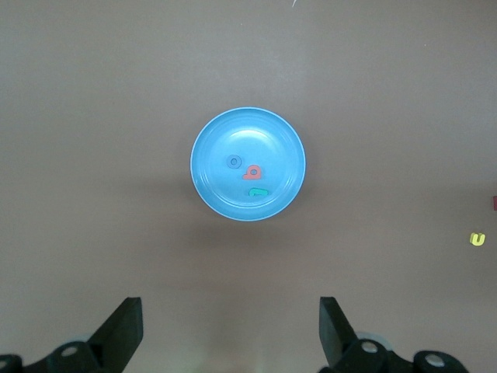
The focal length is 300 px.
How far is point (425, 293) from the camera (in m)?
0.608
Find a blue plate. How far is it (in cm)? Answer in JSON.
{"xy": [247, 162], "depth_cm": 53.6}
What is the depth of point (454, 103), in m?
0.526
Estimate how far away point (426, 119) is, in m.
0.531
